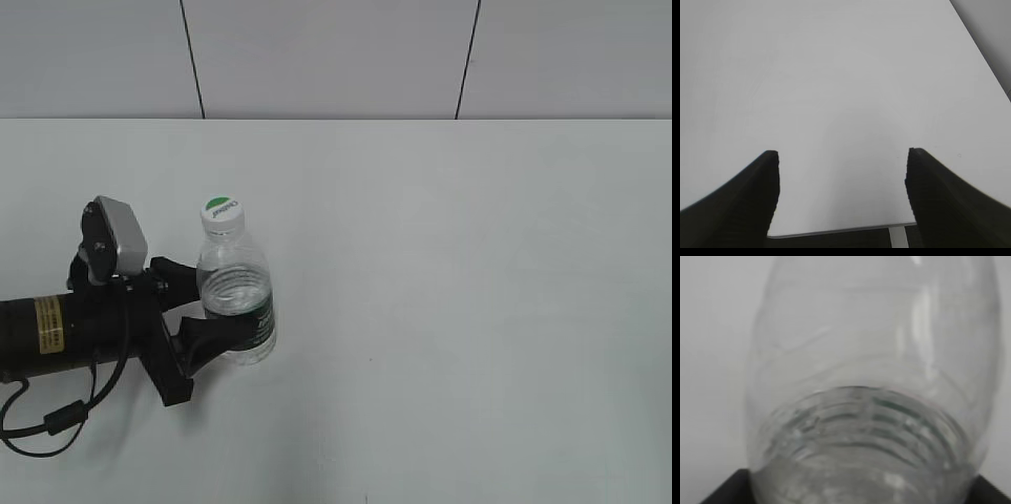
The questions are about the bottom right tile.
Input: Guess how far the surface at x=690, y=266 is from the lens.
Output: 33.9 cm
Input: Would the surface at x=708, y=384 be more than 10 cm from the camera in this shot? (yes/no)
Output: Yes
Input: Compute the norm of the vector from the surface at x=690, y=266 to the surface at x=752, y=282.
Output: 5.8 cm
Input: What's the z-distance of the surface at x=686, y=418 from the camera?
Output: 21.1 cm
